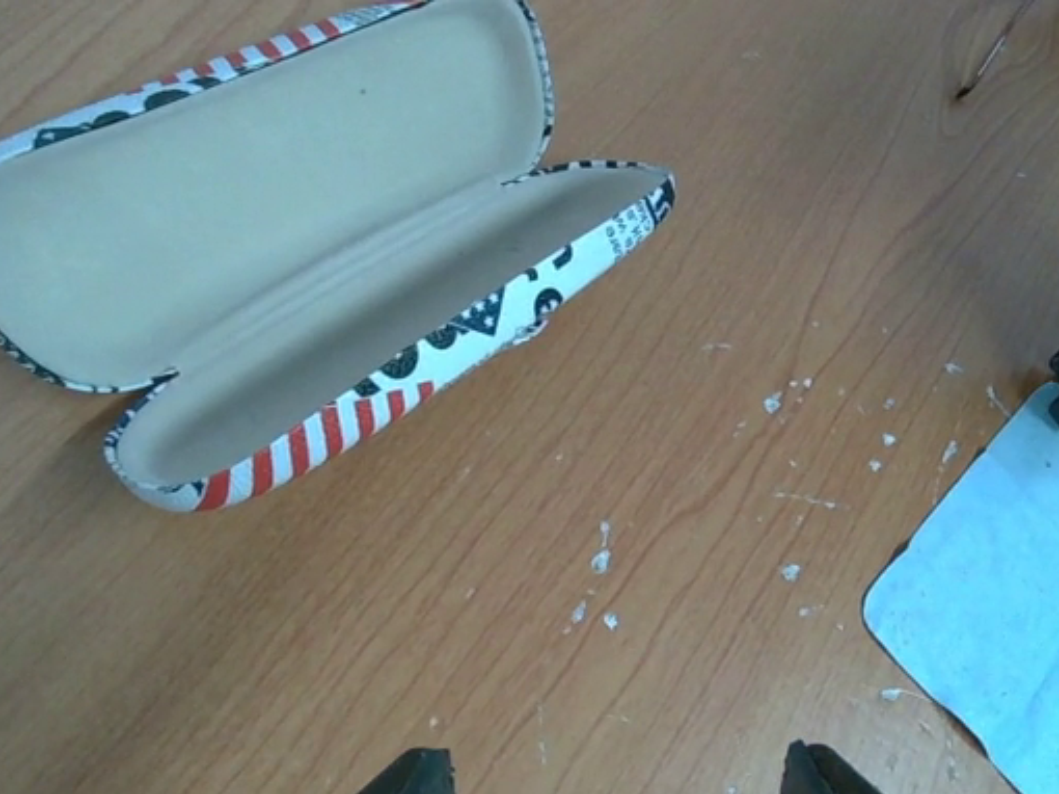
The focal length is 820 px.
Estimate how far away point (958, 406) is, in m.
0.288
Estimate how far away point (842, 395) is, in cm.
27.3
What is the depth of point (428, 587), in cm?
20.9
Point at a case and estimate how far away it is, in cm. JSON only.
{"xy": [277, 240], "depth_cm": 21.0}
